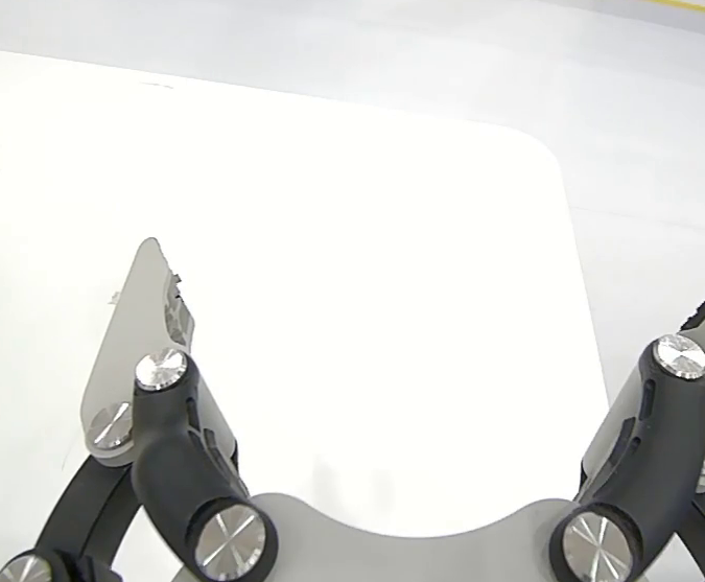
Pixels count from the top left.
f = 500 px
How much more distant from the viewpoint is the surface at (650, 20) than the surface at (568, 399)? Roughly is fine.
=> 173 cm
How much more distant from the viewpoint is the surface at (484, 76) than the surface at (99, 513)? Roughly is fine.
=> 156 cm
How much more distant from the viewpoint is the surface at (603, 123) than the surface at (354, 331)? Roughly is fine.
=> 123 cm
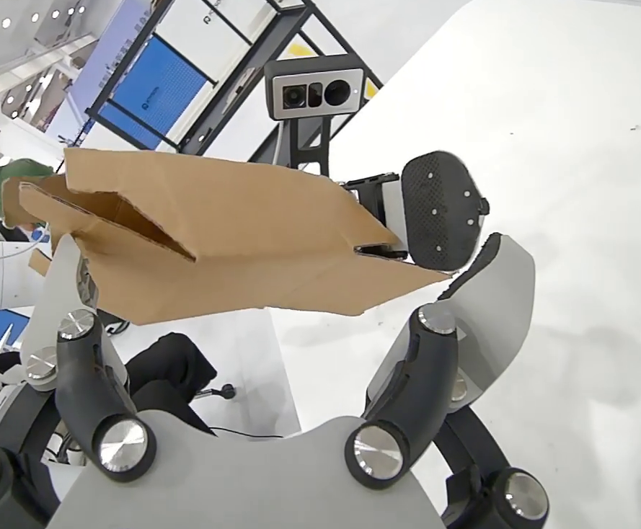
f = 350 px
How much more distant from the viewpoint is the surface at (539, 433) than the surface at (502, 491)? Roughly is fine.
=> 22 cm
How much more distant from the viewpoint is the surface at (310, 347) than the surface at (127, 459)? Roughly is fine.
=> 43 cm
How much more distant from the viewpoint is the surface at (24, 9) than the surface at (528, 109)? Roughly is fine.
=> 313 cm
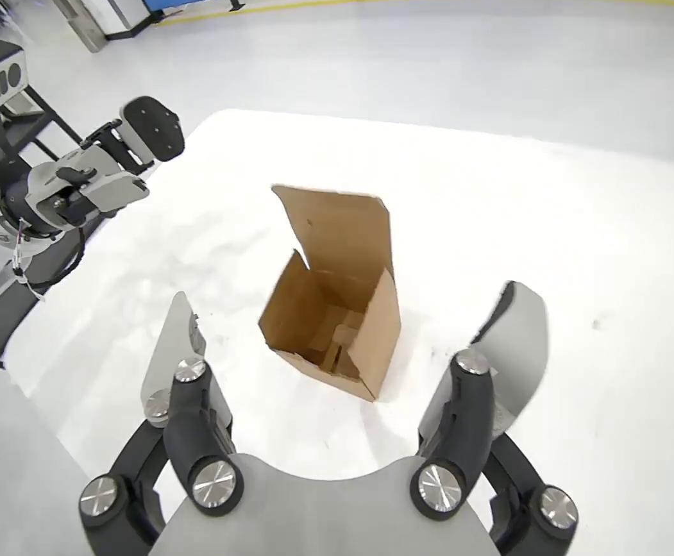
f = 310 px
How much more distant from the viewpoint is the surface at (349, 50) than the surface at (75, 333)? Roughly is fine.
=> 153 cm
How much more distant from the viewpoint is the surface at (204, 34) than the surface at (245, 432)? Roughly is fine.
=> 247 cm
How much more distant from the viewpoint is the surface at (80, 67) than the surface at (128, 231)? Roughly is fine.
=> 254 cm
